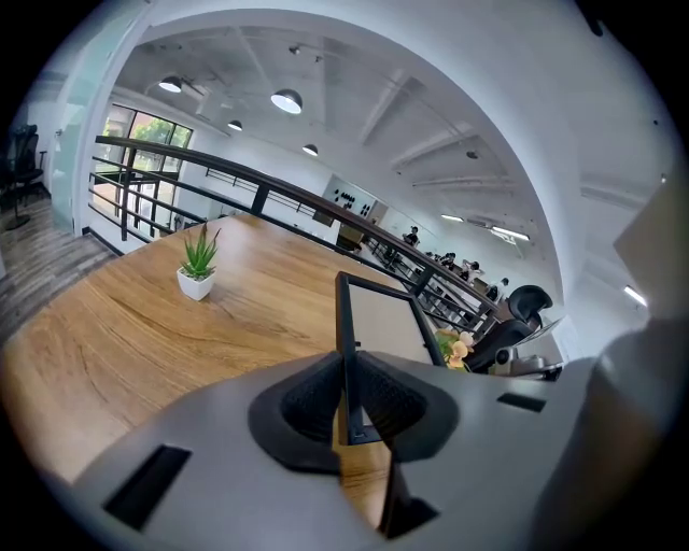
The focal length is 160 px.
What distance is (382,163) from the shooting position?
4798 mm

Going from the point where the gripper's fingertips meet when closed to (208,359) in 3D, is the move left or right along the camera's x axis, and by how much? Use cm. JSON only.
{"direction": "left", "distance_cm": 18.8}

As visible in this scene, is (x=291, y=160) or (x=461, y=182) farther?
(x=291, y=160)

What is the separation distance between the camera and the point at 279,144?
14.277 feet

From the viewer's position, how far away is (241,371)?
17.5 cm

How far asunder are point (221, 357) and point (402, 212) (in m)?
6.26

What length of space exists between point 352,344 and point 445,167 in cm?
506.6

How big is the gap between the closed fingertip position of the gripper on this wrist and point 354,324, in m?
0.03

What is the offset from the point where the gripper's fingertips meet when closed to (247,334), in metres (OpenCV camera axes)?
(-0.166, 0.046, 0.120)

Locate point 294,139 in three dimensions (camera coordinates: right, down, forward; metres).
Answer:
(-1.635, -4.323, 4.230)

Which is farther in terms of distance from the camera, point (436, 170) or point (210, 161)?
point (436, 170)

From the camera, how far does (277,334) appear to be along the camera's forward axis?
0.26m

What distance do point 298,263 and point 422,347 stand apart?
480 millimetres

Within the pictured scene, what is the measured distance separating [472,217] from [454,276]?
4.98 m

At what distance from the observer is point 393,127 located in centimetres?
302.4

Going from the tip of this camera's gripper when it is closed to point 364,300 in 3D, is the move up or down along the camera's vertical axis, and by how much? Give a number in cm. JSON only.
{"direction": "up", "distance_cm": 2.7}

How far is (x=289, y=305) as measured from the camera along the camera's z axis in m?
0.34

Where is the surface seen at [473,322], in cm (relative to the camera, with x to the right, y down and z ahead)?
(168.5, 65.2, 176.2)

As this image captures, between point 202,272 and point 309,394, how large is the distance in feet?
0.87

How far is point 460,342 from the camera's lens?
0.881ft

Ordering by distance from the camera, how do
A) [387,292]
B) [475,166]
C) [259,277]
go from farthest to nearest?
[475,166] > [259,277] > [387,292]

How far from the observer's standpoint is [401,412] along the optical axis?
0.06m

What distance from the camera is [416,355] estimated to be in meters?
0.13

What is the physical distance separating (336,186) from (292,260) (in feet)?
18.49

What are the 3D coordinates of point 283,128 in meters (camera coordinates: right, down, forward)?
(-1.941, -4.576, 3.928)

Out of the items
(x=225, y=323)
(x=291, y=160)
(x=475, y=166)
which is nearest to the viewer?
(x=225, y=323)

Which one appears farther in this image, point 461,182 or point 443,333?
point 461,182
